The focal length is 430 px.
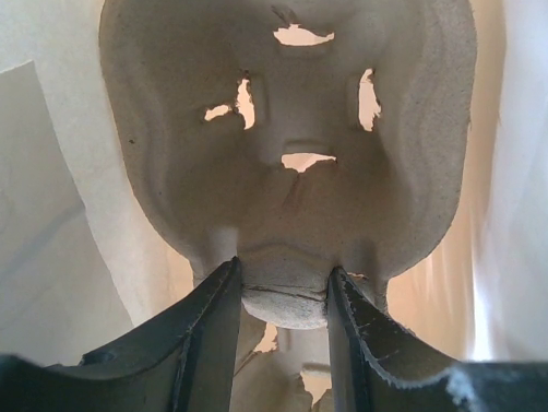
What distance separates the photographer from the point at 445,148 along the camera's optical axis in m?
0.11

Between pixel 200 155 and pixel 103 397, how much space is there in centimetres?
10.9

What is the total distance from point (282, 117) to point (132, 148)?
0.05 meters

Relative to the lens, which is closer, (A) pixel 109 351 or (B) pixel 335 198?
(A) pixel 109 351

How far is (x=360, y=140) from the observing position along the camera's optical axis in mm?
146

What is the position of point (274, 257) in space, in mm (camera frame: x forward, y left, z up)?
(140, 0, -17)

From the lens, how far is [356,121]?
145 mm

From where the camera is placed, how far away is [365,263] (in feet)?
0.44

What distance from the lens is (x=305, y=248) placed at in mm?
136

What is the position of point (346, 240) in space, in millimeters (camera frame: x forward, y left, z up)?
(134, -23, -11)

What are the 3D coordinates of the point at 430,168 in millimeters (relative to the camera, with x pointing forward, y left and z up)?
(114, -43, 10)

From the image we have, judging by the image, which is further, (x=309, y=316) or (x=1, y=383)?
(x=309, y=316)

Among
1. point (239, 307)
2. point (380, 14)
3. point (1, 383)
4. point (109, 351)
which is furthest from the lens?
point (239, 307)

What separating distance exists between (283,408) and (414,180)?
110 millimetres

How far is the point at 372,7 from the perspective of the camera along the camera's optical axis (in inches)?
4.33

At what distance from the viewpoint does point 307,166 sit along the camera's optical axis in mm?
155

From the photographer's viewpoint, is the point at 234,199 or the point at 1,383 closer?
the point at 1,383

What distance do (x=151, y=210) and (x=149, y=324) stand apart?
55 millimetres

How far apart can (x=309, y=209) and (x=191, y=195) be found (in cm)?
4.0

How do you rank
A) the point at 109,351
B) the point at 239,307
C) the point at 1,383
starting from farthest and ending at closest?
the point at 239,307 > the point at 109,351 > the point at 1,383

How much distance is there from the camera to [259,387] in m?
0.17

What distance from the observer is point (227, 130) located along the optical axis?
153 millimetres
